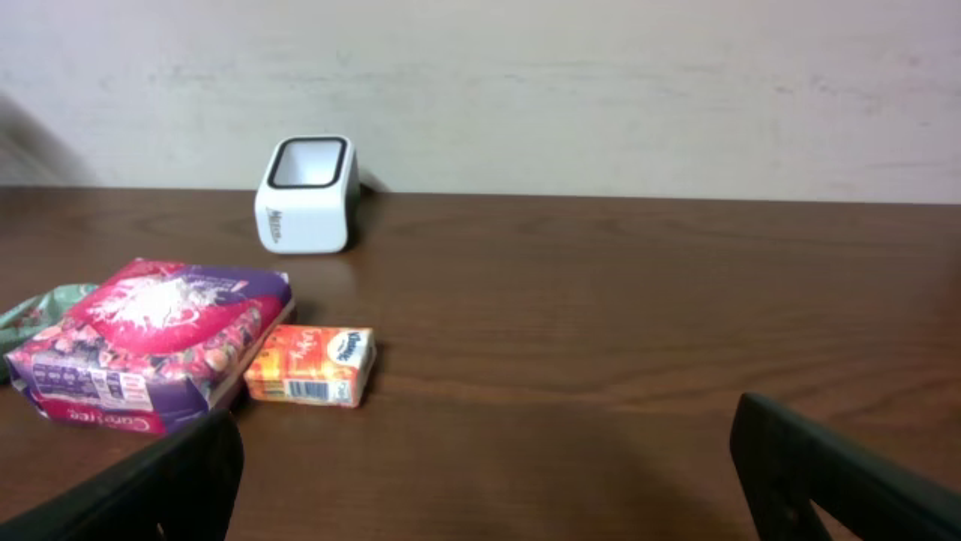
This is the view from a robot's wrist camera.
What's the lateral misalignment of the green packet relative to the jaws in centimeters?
My estimate is 31.9cm to the left.
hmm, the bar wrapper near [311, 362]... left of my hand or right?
That's left.
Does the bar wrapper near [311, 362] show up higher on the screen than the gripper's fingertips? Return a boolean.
True.
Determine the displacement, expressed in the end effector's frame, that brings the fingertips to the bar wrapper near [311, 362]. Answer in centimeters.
Go 10.5cm to the left, 11.0cm down and 18.1cm forward.
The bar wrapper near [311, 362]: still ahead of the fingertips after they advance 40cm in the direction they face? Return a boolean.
False
